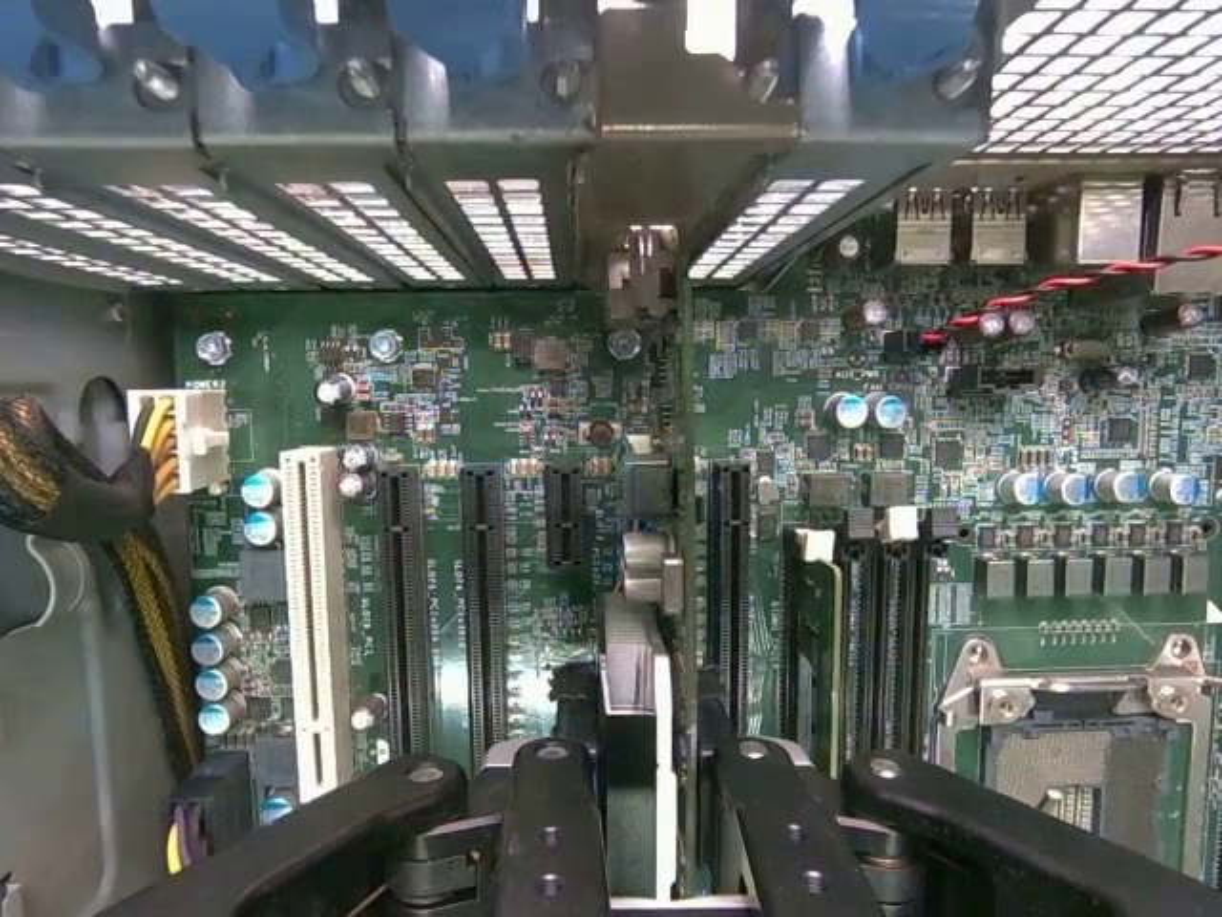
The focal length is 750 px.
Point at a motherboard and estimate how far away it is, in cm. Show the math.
Position in the image: (986, 591)
Edge pixels: (191, 505), (1208, 575)
Size in the image = √((1208 − 191)² + (575 − 505)²) = 1019 px
Real size ≈ 26.0 cm
Depth = focal length × real size ÷ size in the image = 750 × 26.0 ÷ 1019 = 19.1 cm
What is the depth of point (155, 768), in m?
0.183
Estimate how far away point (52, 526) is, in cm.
12.3
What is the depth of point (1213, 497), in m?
0.197
